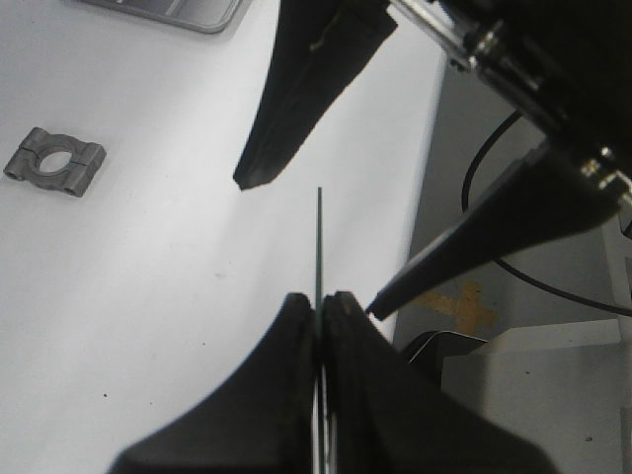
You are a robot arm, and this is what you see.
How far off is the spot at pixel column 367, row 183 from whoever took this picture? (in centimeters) ~34.7 centimeters
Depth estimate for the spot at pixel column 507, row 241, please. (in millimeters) ~135 millimeters
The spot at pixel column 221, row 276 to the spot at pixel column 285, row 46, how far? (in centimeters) ~19.3 centimeters
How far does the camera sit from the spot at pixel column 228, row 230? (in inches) ~12.7 inches
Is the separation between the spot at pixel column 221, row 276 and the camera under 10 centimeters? no
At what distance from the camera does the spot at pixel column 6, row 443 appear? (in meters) ~0.254 meters
